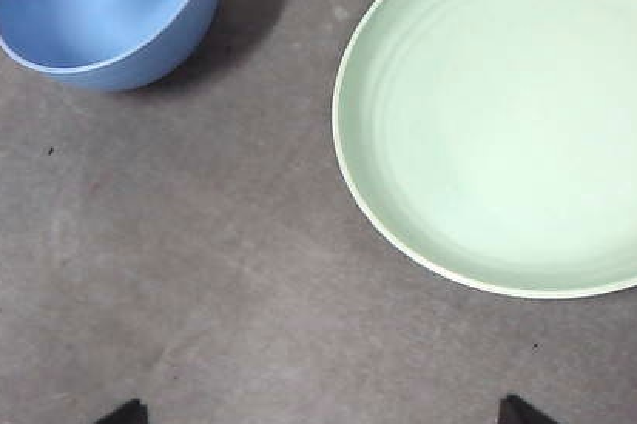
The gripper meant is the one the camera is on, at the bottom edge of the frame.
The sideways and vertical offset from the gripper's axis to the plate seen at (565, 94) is 11.7 cm to the right and 2.2 cm up.
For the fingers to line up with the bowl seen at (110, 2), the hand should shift 13.1 cm to the left.
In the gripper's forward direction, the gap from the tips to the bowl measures 35.5 cm.
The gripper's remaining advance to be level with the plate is 23.9 cm.
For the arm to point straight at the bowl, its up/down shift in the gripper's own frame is 6.1 cm up.
